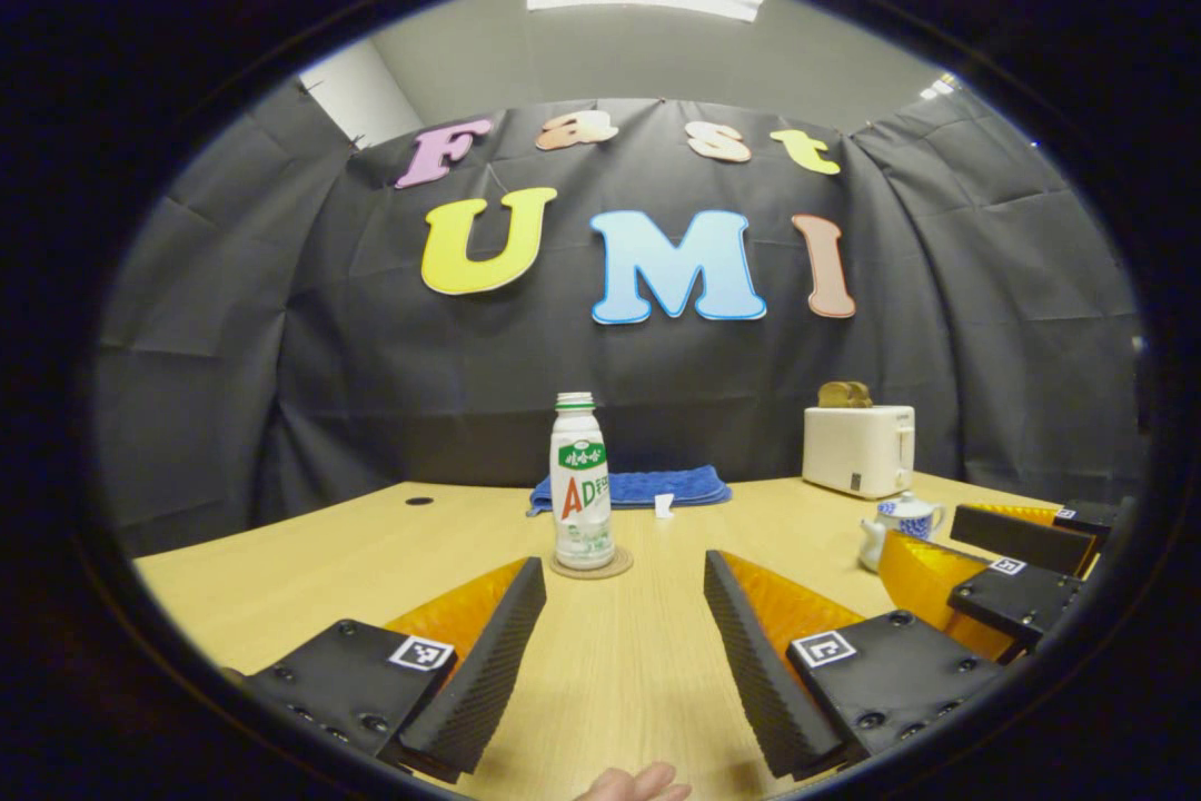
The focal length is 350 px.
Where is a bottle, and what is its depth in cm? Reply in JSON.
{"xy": [583, 485], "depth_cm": 33.0}
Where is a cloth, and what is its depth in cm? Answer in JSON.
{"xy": [644, 487], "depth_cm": 61.8}
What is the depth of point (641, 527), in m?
0.471
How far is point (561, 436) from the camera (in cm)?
33.1
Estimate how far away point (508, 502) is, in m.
0.622
